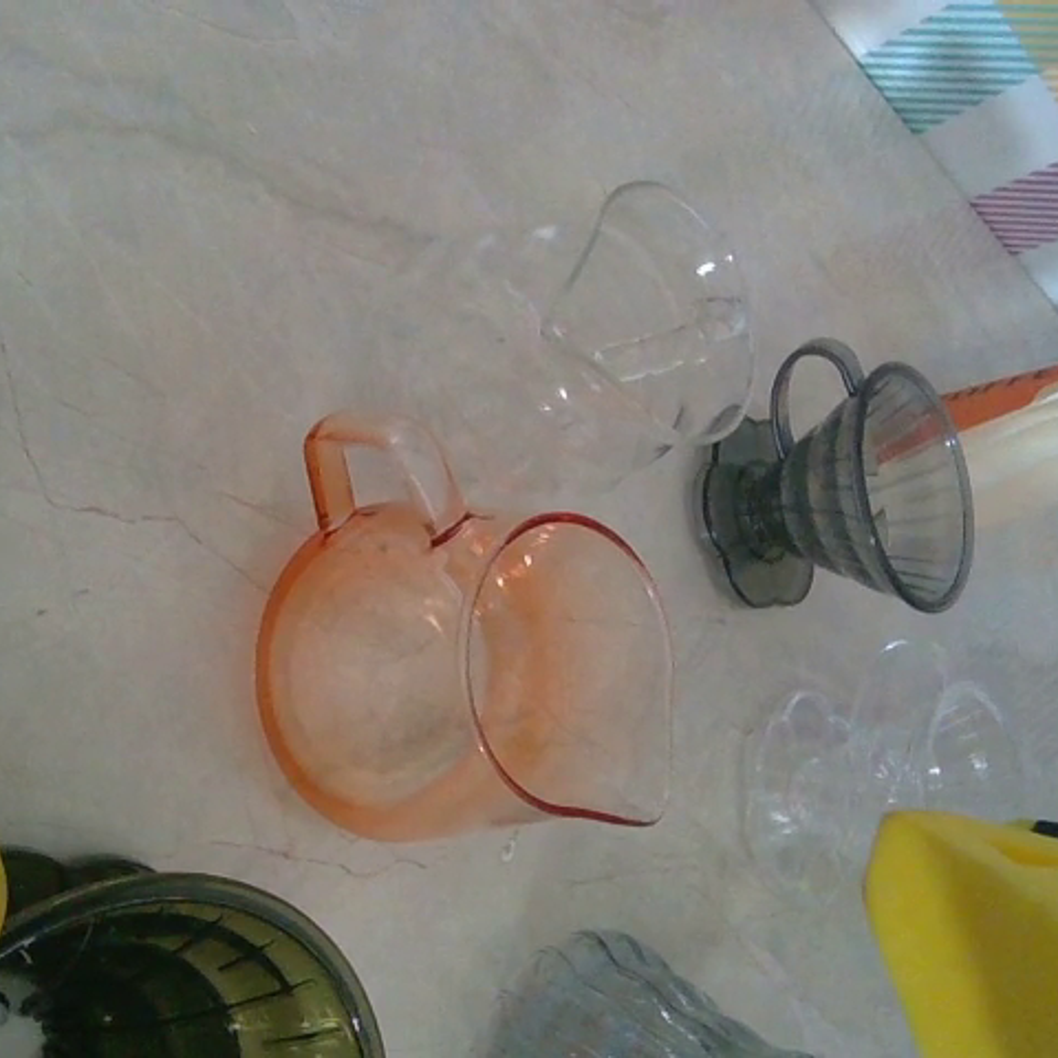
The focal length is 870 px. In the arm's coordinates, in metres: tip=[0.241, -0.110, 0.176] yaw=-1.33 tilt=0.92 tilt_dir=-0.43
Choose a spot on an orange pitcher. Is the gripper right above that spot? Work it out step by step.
Orange pitcher: pixel (470, 728)
Where the gripper would land: (22, 786)
Offset right in the image: about 0.072 m
Offset up in the image: about 0.013 m
Image right, in the arm's axes = (cos(yaw), sin(yaw)) = (cos(-1.33), sin(-1.33)) = (0.238, -0.971)
Image up, in the arm's axes = (-sin(yaw), cos(yaw)) = (0.971, 0.238)
Move = offset right * image right + offset up * image up = 0.072 * (0.238, -0.971) + 0.013 * (0.971, 0.238) = (0.030, -0.067) m
Target = tip + move = (0.241, -0.110) + (0.030, -0.067) = (0.271, -0.177) m
Distance to move = sqrt(0.030^2 + (-0.067)^2) = 0.073 m
Lined up (within 0.02 m)? 0.073 >= 0.02, so no
